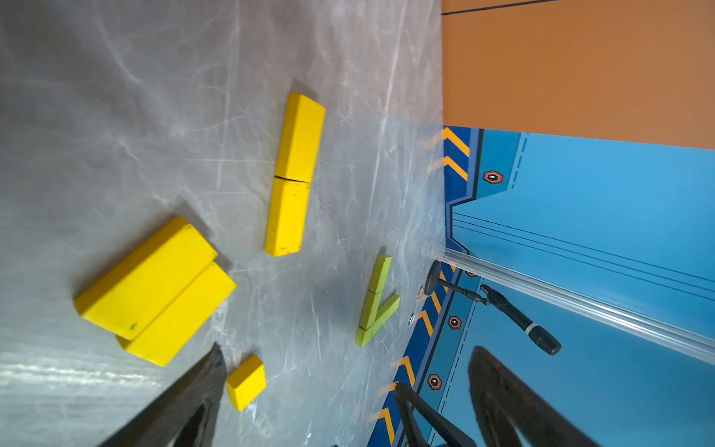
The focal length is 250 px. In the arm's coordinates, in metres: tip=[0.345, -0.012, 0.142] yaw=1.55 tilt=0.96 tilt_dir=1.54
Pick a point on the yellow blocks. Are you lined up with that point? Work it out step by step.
Yellow blocks: pixel (153, 291)
Spot straight below the gripper: (198, 257)
Error right in the picture ~ -0.026 m
Error up in the picture ~ -0.006 m
Picture right, in the arm's axes = (cos(yaw), sin(yaw)) = (cos(1.55), sin(1.55)) = (0.021, 1.000)
Picture up, in the arm's axes = (-sin(yaw), cos(yaw)) = (-1.000, 0.021)
Move = error right * picture right + error up * picture up = -0.026 * (0.021, 1.000) + (-0.006) * (-1.000, 0.021) = (0.005, -0.026) m
New position = tip + move = (0.345, -0.012) + (0.005, -0.026) = (0.350, -0.038) m
Length of the move = sqrt(0.005**2 + (-0.026)**2) = 0.026 m
Lined up (within 0.02 m)? 0.026 >= 0.02, so no
